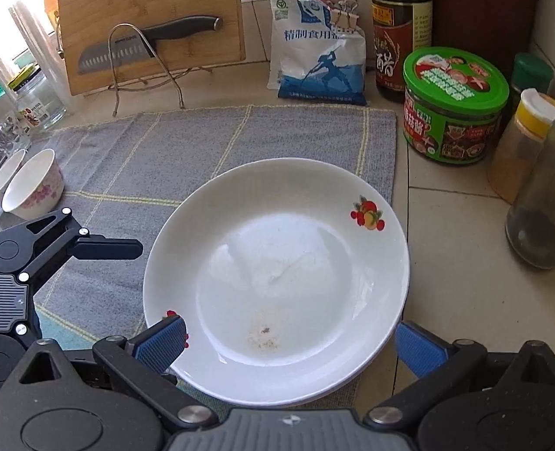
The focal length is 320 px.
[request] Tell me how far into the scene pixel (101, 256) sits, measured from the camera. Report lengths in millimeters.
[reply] About 213 millimeters.
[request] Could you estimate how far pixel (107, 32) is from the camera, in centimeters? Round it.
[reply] About 40 centimeters.
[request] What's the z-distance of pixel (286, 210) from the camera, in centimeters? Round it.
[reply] About 26 centimeters.
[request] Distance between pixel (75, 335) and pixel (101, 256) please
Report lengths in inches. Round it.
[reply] About 4 inches.
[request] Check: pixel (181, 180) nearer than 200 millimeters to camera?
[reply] No.
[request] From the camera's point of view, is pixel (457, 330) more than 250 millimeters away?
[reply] No.
